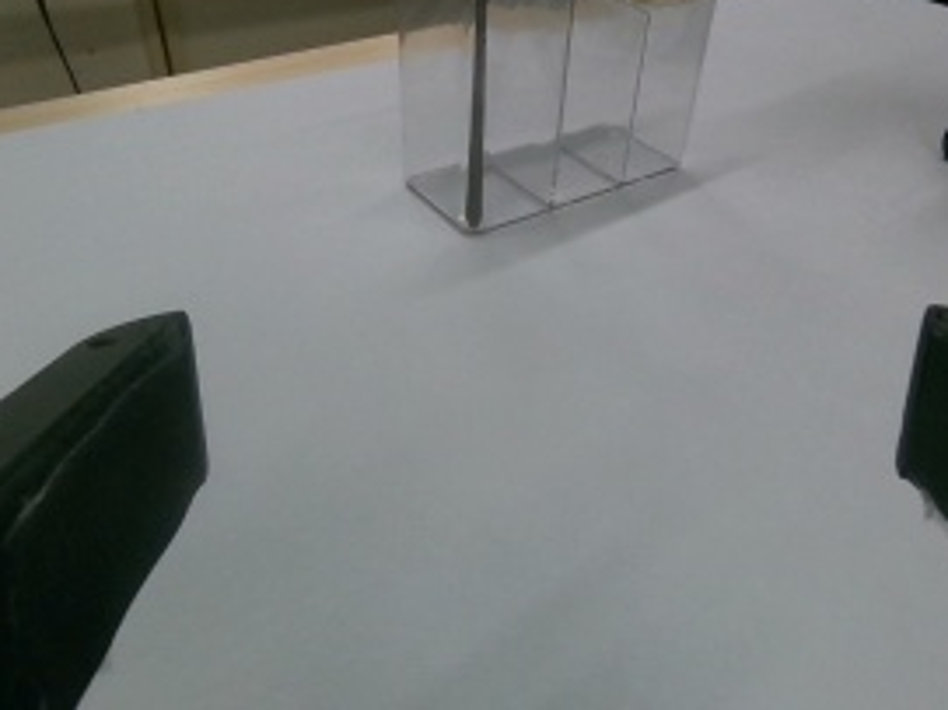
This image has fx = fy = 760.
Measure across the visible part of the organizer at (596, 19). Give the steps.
Actual size ≈ 13.0 cm
Opposite edges: (404, 84), (697, 72)
Size in the image = sqrt((697 - 404)^2 + (84 - 72)^2) = 293 px
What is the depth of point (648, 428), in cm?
23.2
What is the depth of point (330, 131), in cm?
39.1
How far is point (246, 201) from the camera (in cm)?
33.4
